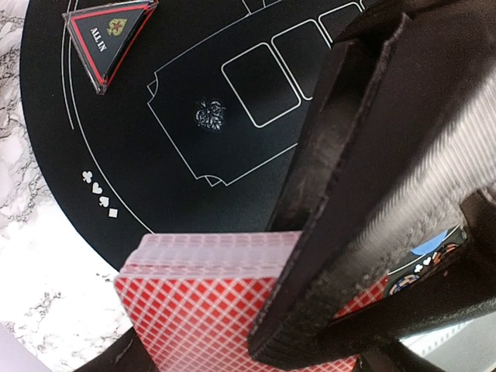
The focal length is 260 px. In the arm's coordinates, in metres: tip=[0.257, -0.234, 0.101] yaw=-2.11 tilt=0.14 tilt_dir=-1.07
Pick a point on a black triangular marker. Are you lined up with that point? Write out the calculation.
Black triangular marker: pixel (104, 31)
Going straight down, the gripper lands at: (245, 227)
Error right in the picture ~ -0.088 m
Error up in the picture ~ 0.139 m
Picture right, in the arm's axes = (cos(yaw), sin(yaw)) = (cos(-2.11), sin(-2.11)) = (-0.513, -0.858)
Picture up, in the arm's axes = (-sin(yaw), cos(yaw)) = (0.858, -0.513)
Move = error right * picture right + error up * picture up = -0.088 * (-0.513, -0.858) + 0.139 * (0.858, -0.513) = (0.164, 0.004) m
New position = tip + move = (0.257, -0.234) + (0.164, 0.004) = (0.421, -0.230) m
Distance to move = sqrt(0.164**2 + 0.004**2) = 0.164 m
Lined up (within 0.02 m)? 0.164 >= 0.02, so no
